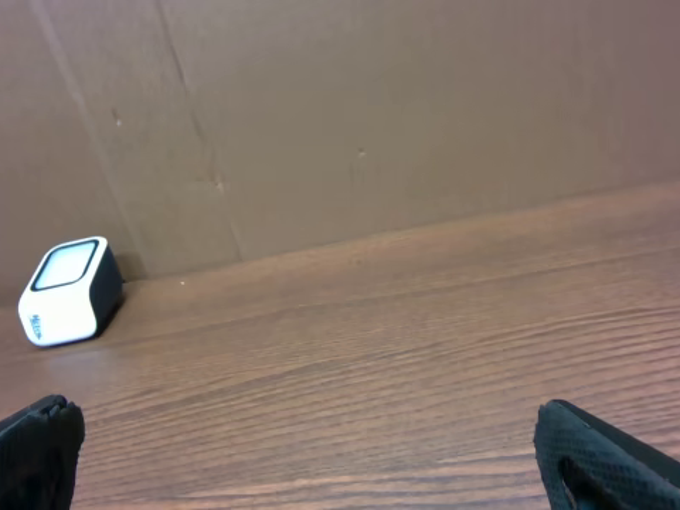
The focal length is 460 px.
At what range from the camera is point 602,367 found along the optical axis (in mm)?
345

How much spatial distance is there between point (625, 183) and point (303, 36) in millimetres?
458

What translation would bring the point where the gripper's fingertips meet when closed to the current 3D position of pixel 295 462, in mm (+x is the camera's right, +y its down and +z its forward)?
(-27, 111, 226)

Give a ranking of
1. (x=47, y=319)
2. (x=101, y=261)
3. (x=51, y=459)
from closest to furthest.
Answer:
1. (x=51, y=459)
2. (x=47, y=319)
3. (x=101, y=261)

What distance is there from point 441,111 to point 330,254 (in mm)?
229

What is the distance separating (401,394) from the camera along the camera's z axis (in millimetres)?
359

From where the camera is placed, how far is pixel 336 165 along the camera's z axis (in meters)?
0.603

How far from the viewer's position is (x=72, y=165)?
0.596m

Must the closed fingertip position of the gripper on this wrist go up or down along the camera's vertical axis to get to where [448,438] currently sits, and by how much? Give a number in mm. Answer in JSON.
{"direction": "down", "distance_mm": 90}

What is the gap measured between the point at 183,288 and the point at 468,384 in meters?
0.408

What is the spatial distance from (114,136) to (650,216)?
656 millimetres

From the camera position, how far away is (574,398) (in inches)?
12.76

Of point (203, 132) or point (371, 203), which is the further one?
point (371, 203)

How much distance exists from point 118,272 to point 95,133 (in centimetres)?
18.5

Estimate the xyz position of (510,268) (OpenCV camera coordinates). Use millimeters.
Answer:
(180, 14, 494)

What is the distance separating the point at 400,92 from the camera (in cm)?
56.5

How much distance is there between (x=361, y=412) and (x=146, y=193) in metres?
0.436

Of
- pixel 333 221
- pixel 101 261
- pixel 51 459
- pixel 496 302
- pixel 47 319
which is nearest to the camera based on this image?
pixel 51 459

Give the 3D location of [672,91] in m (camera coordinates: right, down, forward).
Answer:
(0.403, -0.199, 0.572)

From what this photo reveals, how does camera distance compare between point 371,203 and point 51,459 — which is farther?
point 371,203

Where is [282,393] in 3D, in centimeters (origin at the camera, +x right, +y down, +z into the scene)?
(-4.9, 11.7, 38.7)

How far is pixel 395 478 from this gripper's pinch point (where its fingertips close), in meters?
0.231

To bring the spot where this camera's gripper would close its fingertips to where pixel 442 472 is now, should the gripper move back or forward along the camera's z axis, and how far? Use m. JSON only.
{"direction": "forward", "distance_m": 0.197}

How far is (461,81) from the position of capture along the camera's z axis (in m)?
0.561

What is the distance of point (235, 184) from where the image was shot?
612 millimetres

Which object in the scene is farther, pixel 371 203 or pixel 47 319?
pixel 371 203

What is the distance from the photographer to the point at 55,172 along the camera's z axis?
60.0 cm
